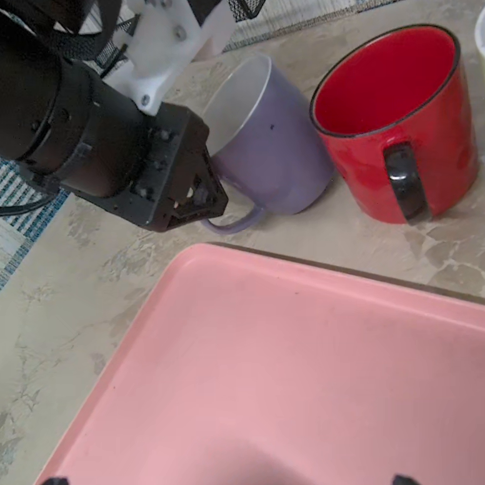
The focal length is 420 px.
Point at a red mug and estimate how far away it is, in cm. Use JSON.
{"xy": [404, 147], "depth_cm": 22.2}
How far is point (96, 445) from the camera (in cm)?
34.2
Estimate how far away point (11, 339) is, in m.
0.529
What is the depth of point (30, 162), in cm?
20.1
